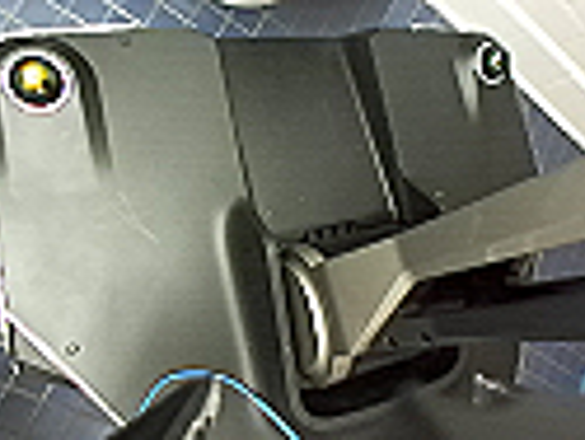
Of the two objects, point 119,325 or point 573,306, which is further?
point 119,325

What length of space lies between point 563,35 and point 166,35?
2.833ft

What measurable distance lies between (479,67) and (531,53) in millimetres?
515

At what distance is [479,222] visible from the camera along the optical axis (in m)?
0.21

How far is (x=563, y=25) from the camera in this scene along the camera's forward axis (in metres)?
0.88

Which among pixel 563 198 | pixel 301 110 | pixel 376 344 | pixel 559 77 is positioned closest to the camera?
pixel 563 198

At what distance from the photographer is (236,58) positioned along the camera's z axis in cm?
49.0

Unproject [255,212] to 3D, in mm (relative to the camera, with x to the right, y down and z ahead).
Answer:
(-36, -7, 400)

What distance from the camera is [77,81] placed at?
0.37 m

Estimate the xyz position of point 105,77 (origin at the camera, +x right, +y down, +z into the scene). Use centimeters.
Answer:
(-17.5, -13.3, 38.5)

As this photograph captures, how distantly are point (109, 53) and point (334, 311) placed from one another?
31.3 cm

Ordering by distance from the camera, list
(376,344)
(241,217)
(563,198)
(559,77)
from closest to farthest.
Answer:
1. (563,198)
2. (376,344)
3. (241,217)
4. (559,77)

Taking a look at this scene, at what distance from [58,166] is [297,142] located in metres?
0.25

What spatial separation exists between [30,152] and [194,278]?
179 millimetres

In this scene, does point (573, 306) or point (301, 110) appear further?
point (301, 110)

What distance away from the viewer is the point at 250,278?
15.23 inches

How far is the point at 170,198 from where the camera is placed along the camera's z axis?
1.277 feet

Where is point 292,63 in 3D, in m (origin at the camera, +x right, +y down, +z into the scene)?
(-0.001, -0.192, 0.518)

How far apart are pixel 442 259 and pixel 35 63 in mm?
361

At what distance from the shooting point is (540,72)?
1004 mm

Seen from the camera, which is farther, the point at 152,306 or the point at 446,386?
the point at 446,386

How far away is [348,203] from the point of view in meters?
0.49

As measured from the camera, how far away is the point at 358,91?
0.54 m
